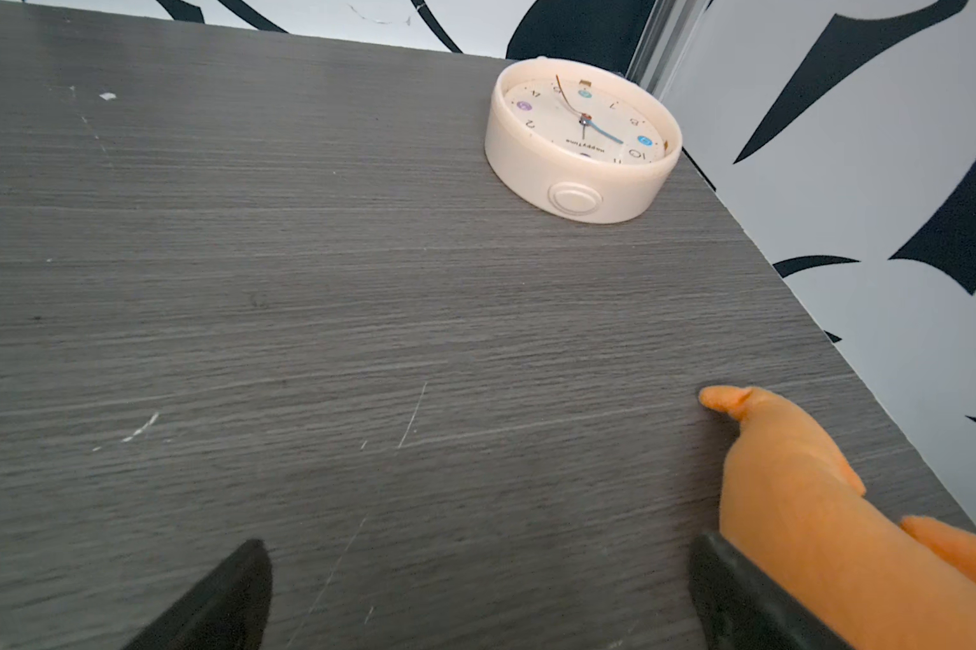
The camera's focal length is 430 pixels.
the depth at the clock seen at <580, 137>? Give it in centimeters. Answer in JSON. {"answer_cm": 25.9}
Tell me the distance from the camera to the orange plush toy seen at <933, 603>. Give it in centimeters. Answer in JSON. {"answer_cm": 9.9}
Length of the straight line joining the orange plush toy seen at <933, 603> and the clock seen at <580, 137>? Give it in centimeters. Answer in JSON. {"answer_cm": 23.1}
